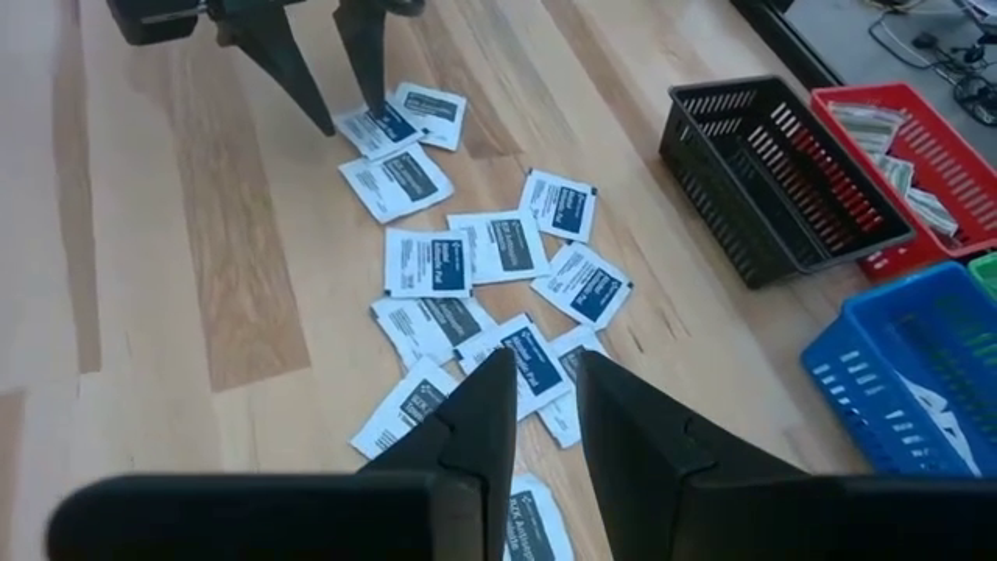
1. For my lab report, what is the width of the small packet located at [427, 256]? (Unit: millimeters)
49 millimeters
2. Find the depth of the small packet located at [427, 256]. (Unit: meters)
0.301 meters
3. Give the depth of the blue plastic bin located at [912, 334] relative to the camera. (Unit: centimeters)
34.2 centimeters
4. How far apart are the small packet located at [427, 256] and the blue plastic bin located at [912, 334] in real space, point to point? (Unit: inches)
13.0 inches
